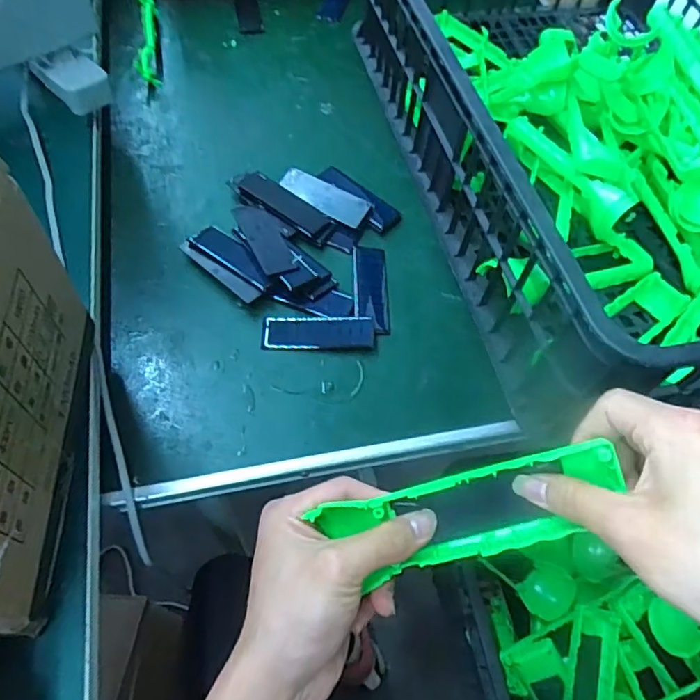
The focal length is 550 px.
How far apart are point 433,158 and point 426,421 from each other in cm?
25.8

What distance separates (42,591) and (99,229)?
31.4 cm

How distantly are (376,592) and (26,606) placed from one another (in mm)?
181

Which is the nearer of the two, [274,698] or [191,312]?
[274,698]

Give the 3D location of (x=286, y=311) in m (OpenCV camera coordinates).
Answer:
(-0.054, -0.033, 0.467)

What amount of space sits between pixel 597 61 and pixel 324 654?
50.9 centimetres

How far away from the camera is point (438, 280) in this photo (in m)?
0.495

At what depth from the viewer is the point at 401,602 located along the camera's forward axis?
102.3cm

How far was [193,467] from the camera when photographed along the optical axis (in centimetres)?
39.6

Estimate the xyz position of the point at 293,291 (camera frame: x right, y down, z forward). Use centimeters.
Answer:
(-4.8, -5.0, 46.7)

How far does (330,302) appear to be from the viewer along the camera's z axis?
47.5 centimetres

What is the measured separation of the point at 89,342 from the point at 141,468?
0.097 metres

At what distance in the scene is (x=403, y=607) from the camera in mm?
1021

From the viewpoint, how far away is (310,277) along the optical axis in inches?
18.56

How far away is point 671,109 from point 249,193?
40.4 cm

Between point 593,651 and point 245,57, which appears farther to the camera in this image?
point 245,57

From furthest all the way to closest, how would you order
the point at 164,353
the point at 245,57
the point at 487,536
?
the point at 245,57
the point at 164,353
the point at 487,536

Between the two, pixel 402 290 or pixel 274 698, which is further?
pixel 402 290

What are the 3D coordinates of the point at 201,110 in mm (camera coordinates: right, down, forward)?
(-164, -265, 608)

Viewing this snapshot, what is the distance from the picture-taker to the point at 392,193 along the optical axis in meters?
0.551

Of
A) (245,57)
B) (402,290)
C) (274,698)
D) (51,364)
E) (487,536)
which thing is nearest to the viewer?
(274,698)

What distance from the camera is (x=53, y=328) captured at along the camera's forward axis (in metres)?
0.327

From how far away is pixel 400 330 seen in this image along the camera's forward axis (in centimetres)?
47.0
